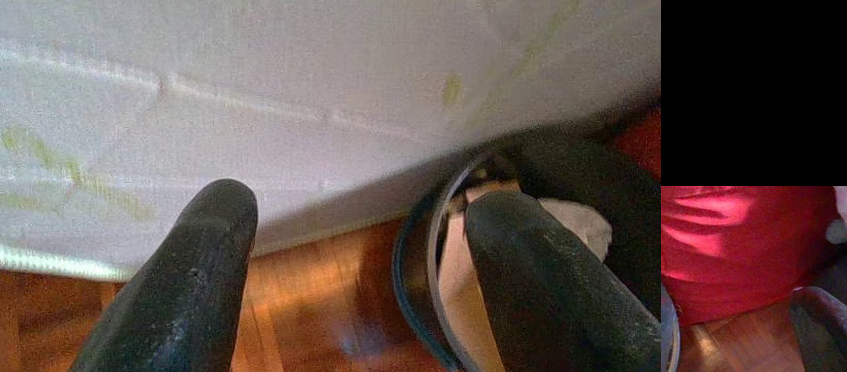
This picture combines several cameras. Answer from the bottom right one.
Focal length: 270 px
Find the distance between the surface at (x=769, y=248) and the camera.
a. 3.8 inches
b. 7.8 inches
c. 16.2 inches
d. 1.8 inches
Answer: c
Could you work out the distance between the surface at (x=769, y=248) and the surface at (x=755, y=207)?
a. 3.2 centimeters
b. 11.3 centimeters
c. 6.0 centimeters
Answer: b
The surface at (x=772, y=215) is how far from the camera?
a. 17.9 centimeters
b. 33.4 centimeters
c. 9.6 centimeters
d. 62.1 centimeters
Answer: b
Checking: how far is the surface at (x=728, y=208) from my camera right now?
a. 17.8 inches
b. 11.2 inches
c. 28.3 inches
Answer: b
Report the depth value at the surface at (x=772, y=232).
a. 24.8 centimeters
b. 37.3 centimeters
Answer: b
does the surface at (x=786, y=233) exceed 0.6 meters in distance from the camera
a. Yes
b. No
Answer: b
